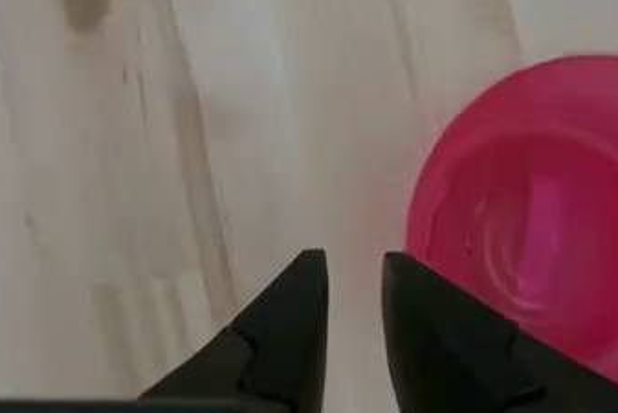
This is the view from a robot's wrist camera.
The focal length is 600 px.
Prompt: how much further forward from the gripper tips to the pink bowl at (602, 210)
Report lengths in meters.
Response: I'd say 0.105m.

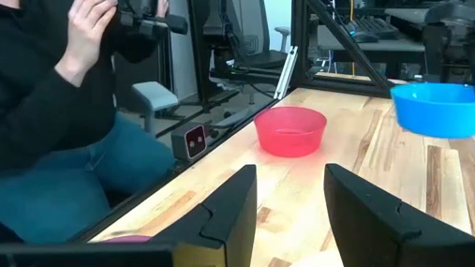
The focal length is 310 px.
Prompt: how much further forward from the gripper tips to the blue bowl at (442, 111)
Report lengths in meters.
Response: I'd say 0.219m.

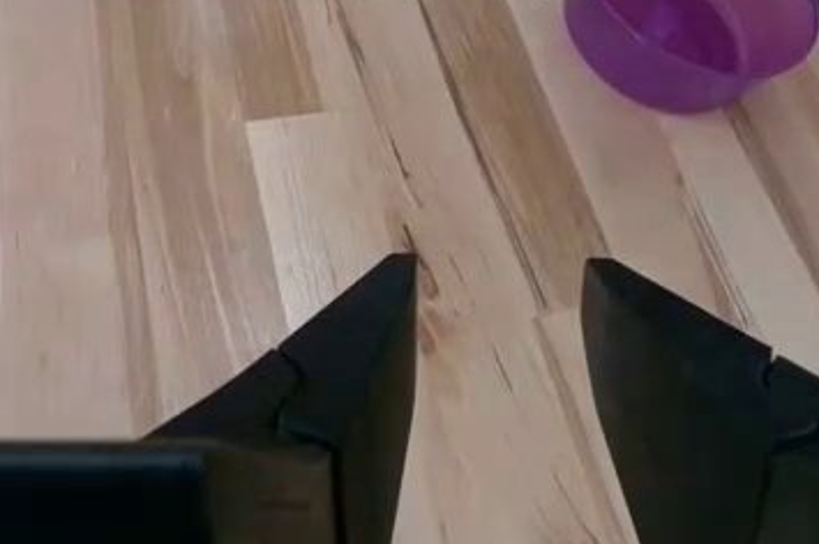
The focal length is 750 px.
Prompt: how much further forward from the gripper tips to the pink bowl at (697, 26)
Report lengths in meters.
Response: I'd say 0.293m.

